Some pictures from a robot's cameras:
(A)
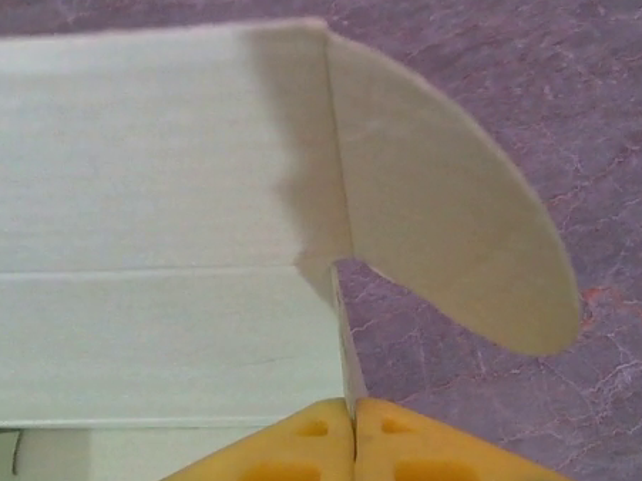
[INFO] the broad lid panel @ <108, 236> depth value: 8.8 cm
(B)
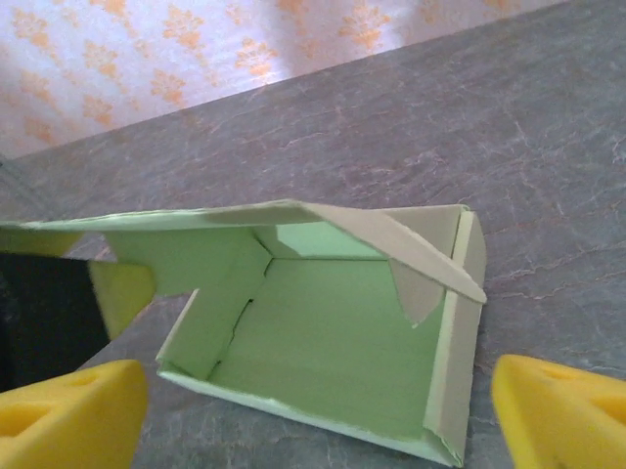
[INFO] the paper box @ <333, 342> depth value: 21.7 cm
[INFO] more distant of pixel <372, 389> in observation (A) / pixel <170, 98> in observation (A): Pixel <372, 389> in observation (A)
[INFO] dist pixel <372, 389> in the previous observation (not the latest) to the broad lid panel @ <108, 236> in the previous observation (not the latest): 17.2 cm
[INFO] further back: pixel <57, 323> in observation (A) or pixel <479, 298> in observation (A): Pixel <57, 323> in observation (A)
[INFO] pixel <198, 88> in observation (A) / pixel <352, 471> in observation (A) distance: 4.9 cm
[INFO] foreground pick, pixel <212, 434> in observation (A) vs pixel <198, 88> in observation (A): Pixel <198, 88> in observation (A)
